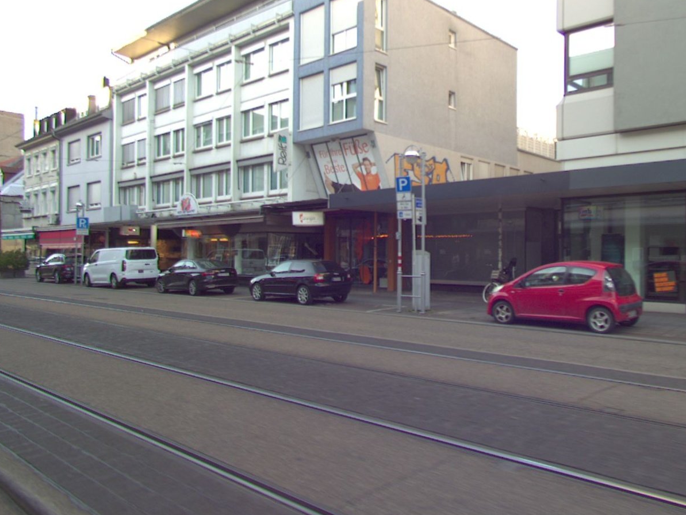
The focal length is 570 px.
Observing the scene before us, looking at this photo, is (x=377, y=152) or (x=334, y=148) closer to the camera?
(x=377, y=152)

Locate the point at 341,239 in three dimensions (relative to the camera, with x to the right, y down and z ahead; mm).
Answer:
(-40, -847, 27000)

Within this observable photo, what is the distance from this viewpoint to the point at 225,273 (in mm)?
23333

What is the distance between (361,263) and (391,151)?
6.36 meters

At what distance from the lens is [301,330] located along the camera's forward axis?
1118 centimetres

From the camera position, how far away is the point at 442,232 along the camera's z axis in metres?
22.7

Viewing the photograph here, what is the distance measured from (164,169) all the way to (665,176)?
28265mm

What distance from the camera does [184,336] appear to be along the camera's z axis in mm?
10313

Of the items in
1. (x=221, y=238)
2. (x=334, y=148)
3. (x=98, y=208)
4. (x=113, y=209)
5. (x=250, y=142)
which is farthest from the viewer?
(x=98, y=208)

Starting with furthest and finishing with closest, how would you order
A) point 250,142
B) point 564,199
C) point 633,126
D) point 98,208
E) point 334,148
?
point 98,208 > point 250,142 > point 334,148 > point 564,199 > point 633,126

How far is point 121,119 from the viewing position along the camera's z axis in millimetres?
38738

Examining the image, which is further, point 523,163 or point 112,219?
point 112,219

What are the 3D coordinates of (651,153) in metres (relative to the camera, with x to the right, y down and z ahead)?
(8.32, -2.72, 14.76)

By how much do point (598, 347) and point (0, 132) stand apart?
8468cm

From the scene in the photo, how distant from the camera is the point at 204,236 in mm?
30268

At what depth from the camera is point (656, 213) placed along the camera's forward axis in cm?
1777

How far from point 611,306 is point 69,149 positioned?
42.7 metres

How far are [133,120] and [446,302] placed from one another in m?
26.8

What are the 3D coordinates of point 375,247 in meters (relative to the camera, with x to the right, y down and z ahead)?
(1.46, -0.44, 24.87)

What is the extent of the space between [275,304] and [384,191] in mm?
7102

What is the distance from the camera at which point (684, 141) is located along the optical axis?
14.1 metres

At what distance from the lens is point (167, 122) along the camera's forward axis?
112ft

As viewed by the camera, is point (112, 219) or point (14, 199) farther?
point (14, 199)
